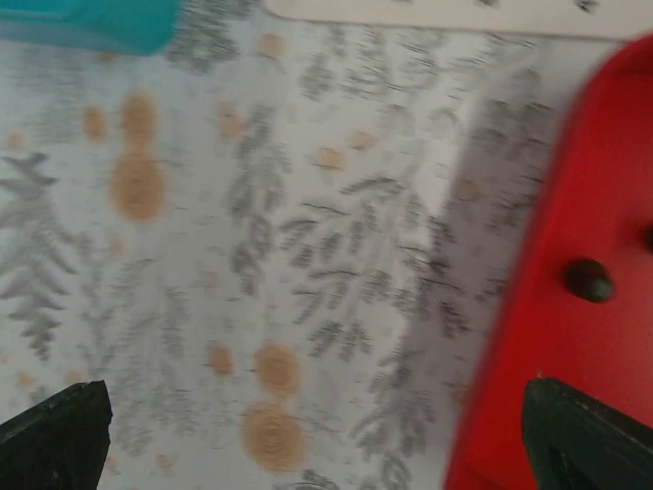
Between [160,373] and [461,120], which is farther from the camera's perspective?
[160,373]

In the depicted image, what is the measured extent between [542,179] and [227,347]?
0.186 m

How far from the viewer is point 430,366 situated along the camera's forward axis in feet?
0.705

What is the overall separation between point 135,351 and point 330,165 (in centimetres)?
18.0

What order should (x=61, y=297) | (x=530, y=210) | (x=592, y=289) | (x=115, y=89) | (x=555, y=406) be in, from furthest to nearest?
(x=61, y=297)
(x=115, y=89)
(x=530, y=210)
(x=592, y=289)
(x=555, y=406)

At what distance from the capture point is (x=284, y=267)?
0.239 meters

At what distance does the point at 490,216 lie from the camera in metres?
0.199

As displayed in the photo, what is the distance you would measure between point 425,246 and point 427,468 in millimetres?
110

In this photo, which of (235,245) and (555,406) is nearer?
(555,406)

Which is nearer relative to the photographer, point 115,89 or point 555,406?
point 555,406

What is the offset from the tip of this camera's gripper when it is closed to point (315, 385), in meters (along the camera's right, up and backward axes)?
(-0.003, -0.041, -0.143)

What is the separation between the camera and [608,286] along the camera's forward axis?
16.0cm

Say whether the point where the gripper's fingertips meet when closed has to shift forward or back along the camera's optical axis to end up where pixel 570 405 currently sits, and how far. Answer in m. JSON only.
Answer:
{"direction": "back", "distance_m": 0.017}

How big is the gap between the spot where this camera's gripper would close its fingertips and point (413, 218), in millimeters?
133

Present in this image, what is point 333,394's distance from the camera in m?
0.235

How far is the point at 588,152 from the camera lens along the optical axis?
180 millimetres

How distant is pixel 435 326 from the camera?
0.696 feet

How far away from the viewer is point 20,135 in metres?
0.307

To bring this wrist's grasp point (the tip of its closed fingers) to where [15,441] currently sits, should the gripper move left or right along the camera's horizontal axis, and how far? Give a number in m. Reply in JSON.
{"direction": "left", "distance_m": 0.044}

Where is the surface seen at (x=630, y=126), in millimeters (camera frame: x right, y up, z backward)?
(117, 46, -174)

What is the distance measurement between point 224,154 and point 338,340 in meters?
0.119

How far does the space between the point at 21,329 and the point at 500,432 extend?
338mm

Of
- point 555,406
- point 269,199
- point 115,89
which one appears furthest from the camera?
point 115,89

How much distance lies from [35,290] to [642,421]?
37.1 centimetres

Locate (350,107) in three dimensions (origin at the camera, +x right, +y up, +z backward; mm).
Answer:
(11, 67, -217)

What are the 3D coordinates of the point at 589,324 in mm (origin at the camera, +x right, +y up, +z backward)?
(108, -33, -186)

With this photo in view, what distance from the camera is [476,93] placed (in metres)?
0.196
